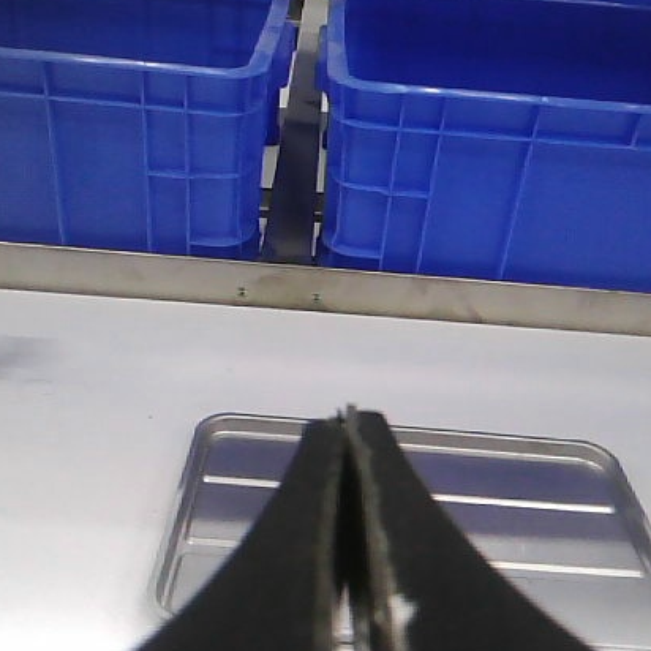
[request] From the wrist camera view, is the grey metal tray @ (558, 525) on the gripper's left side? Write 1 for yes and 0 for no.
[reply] 0
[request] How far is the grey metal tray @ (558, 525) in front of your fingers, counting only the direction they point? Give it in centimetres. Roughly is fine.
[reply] 23
